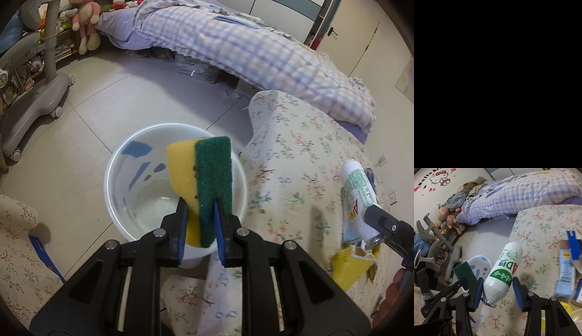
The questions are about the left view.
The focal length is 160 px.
| measured depth of the tabletop at x=297, y=160 | 9.4 inches |
| distance the yellow-and-green sponge at x=205, y=186 to the white bin at x=116, y=165 | 5.3 inches |
| point-to-point distance the tabletop at x=297, y=160–the spot at x=249, y=55 | 16.1 inches |
| sensor-to-white bin at x=116, y=165 distance | 7.2 inches |
| lens-to-yellow-and-green sponge at x=205, y=186 distance | 4.2 inches |
| real distance the spot at x=194, y=171 to the spot at x=179, y=186 | 0.7 inches |
